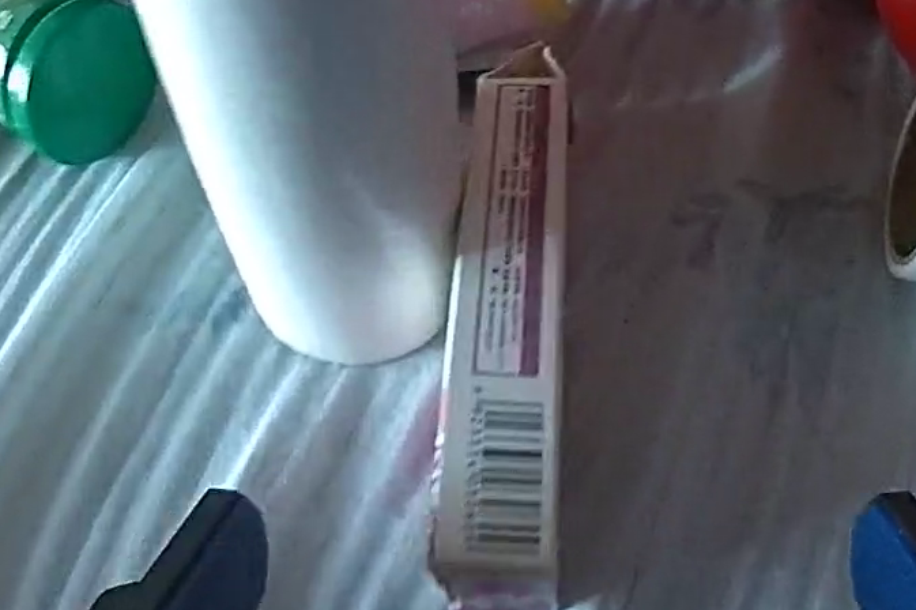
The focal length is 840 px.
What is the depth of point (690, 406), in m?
0.156
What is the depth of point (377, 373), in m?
0.157
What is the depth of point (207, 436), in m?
0.147
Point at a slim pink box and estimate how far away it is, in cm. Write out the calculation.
Pixel: (508, 331)
Endpoints: (446, 331), (560, 334)
Span in the image = sqrt((560 - 446)^2 + (334 - 331)^2) = 114 px
True span ≈ 1.8 cm
Depth = focal length * true span / span in the image = 840 * 1.8 / 114 = 13.3 cm
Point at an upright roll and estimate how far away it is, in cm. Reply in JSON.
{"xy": [294, 74], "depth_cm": 10.1}
